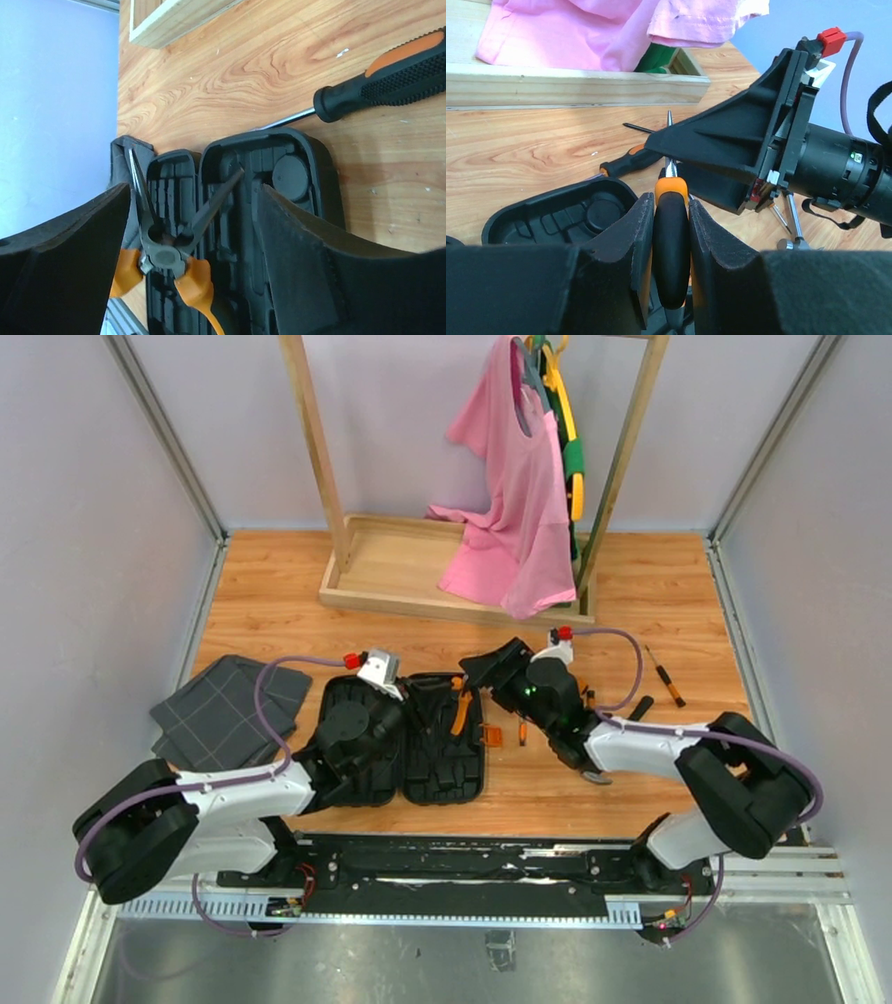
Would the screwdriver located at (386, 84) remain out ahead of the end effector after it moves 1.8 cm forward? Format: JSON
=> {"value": true}
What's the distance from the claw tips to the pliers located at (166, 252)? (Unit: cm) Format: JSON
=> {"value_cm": 3.2}
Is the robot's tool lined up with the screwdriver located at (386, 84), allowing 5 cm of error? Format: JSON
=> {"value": false}
